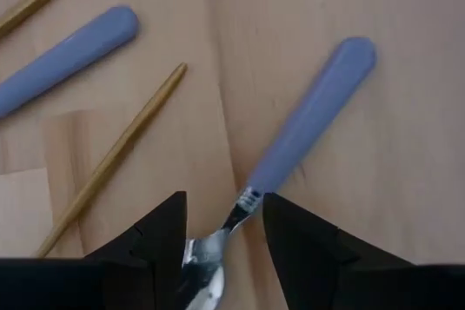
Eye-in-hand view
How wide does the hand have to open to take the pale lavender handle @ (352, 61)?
0.6 inches.

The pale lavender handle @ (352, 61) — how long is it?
3.5 inches.

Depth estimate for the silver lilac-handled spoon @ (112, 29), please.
5.5 inches.

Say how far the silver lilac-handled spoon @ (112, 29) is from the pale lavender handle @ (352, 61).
4.6 inches.

